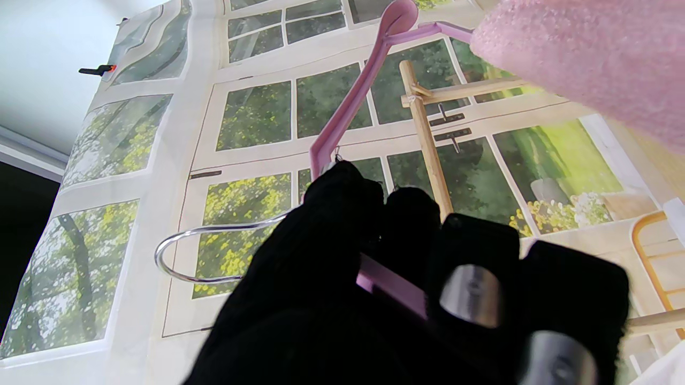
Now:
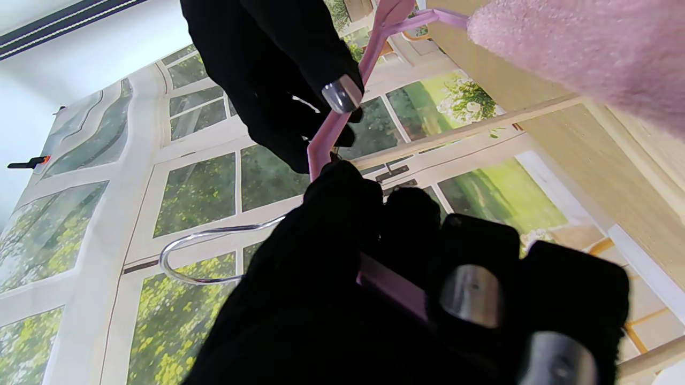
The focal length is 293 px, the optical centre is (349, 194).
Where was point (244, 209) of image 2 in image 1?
[299, 136]
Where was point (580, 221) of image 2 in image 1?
[636, 191]
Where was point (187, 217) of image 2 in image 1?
[246, 136]
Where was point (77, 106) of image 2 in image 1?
[139, 19]
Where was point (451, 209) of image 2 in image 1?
[503, 162]
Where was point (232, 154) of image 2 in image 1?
[288, 82]
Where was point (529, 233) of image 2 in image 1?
[580, 195]
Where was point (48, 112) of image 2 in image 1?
[112, 21]
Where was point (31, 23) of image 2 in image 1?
out of view
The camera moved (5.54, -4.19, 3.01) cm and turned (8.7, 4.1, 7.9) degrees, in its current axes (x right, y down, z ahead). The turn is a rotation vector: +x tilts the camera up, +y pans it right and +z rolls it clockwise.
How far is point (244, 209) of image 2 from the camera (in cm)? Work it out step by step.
In image 1: (299, 136)
Lens distortion: small
Corrected for the turn = (299, 136) rotated by (-8.7, -4.1, -7.9) degrees = (274, 189)
Disparity in x = 274 − 244 = 30 px
Pixels from centre = 274 − 349 = -75 px
Depth = (focal length × move right − pixels from centre × move ahead) ÷ disparity = (293 × 5.54 − (-75) × 3.01) ÷ 30 = (1623.22 − (-225.75)) ÷ 30 = 1848.97 ÷ 30 = 61.6 cm
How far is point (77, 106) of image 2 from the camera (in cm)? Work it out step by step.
In image 1: (139, 19)
Lens distortion: small
Corrected for the turn = (139, 19) rotated by (-8.7, -4.1, -7.9) degrees = (103, 97)
Disparity in x = 103 − 77 = 26 px
Pixels from centre = 103 − 349 = -246 px
Depth = (focal length × move right − pixels from centre × move ahead) ÷ disparity = (293 × 5.54 − (-246) × 3.01) ÷ 26 = (1623.22 − (-740.46)) ÷ 26 = 2363.68 ÷ 26 = 90.9 cm
